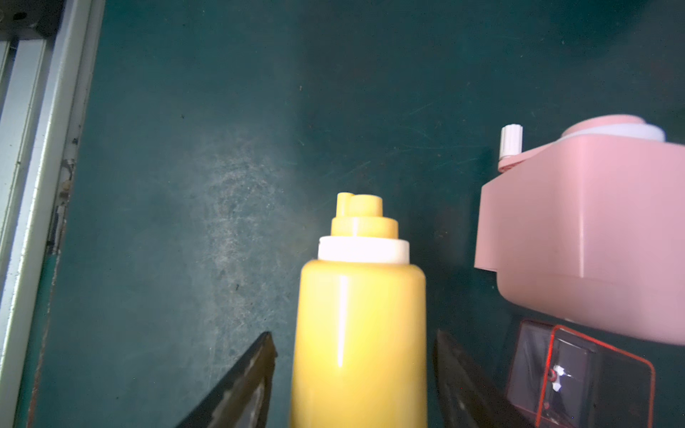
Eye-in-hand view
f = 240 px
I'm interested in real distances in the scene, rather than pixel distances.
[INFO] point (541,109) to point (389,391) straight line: 19.9cm
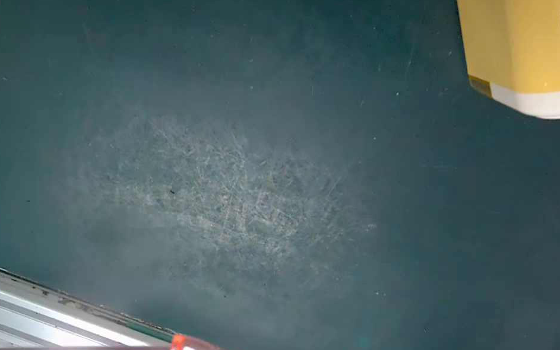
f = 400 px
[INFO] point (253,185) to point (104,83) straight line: 12.0cm
